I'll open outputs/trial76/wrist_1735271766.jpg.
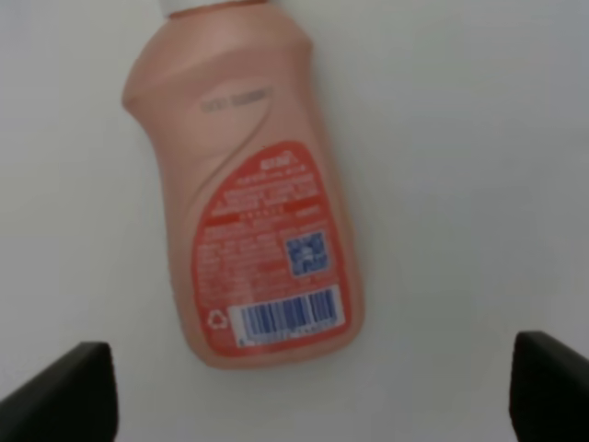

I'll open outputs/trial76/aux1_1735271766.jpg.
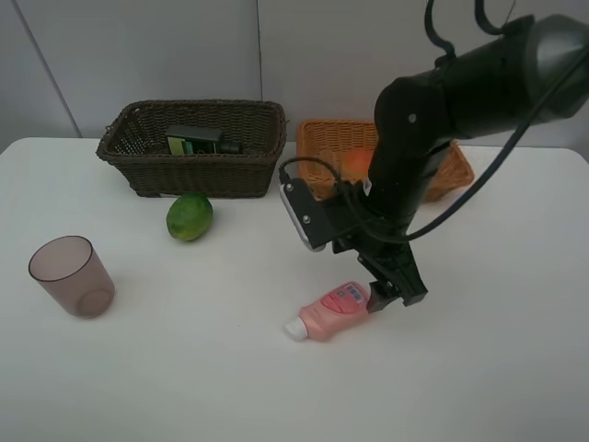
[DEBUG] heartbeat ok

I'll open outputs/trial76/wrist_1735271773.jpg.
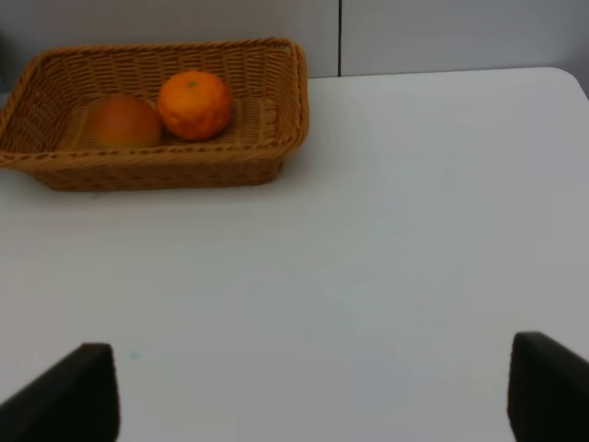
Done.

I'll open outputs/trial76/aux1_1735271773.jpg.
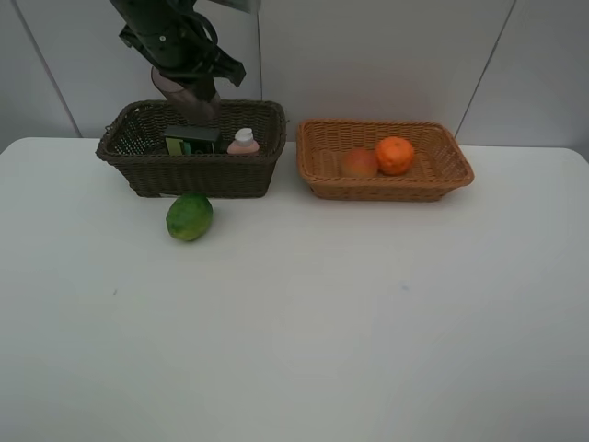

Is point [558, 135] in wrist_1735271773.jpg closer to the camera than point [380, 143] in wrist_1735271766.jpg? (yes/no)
no
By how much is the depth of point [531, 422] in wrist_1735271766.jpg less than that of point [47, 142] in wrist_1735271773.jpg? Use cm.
48.0 cm
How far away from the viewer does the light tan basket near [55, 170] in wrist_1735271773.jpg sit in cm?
49.0 cm
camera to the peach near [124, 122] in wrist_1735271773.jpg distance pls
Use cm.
53.4 cm
